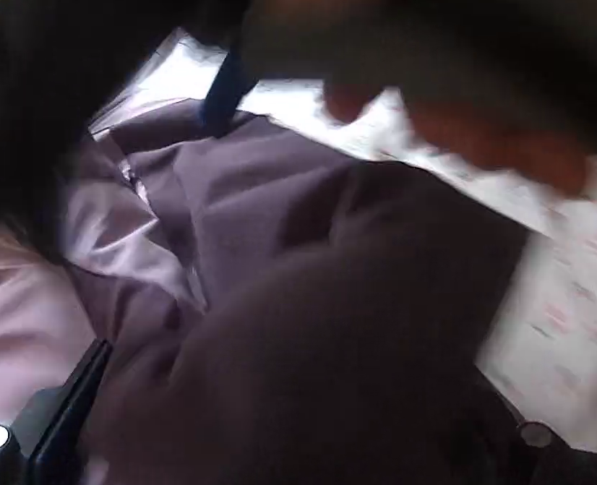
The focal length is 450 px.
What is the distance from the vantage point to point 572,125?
0.160 ft

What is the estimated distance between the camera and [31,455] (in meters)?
0.068

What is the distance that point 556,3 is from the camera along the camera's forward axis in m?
0.040

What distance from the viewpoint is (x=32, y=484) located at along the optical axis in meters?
0.064

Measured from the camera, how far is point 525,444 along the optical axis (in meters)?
0.074

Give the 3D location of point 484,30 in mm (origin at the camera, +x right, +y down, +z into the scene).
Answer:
(23, -26, 47)

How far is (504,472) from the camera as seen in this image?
0.075 m

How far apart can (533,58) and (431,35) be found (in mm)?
14

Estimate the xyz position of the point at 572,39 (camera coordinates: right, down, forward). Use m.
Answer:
(0.033, -0.024, 0.042)

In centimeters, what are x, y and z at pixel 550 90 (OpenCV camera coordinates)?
(3.2, -1.9, 4.8)

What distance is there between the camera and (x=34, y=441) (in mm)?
72

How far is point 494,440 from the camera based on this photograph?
82 millimetres

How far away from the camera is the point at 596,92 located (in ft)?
0.145
